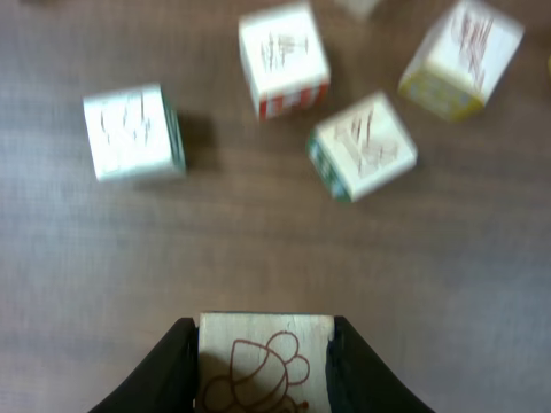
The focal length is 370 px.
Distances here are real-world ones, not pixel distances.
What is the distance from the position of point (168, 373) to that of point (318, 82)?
0.396 ft

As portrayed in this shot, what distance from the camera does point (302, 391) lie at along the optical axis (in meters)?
0.078

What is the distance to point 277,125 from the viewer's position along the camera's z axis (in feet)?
0.575

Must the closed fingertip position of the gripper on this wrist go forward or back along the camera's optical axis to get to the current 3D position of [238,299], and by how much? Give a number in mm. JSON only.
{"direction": "forward", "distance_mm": 75}

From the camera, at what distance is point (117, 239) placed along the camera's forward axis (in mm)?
169

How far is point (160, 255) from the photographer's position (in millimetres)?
170

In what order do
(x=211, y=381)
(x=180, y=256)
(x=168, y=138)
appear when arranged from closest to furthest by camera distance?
(x=211, y=381) < (x=168, y=138) < (x=180, y=256)

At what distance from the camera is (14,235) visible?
167mm

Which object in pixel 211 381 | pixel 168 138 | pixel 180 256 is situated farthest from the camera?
pixel 180 256

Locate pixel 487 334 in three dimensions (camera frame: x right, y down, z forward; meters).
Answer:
(0.100, 0.060, 0.177)

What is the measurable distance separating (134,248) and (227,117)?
0.244 feet

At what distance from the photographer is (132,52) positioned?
173 mm

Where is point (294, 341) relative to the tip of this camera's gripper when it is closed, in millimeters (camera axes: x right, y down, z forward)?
(8, -5, -16)

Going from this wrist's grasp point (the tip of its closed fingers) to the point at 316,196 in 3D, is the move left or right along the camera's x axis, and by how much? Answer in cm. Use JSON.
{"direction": "right", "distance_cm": 2.3}

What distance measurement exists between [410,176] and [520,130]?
0.060 metres

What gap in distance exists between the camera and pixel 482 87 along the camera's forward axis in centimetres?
14.8

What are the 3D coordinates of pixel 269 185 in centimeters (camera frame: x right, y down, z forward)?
(-0.3, -1.0, 17.4)

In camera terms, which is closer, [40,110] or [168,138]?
[168,138]

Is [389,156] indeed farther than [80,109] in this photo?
No

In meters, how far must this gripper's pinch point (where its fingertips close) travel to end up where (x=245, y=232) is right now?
0.081

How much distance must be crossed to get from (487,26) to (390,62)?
0.042 m

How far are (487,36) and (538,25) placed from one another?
0.060m

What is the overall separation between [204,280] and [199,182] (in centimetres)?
4.5

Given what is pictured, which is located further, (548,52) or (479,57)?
(548,52)

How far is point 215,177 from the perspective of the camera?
17.3 centimetres

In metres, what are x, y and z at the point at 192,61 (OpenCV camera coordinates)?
(-0.040, -0.069, 0.175)

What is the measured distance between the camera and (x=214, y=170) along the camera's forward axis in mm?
173
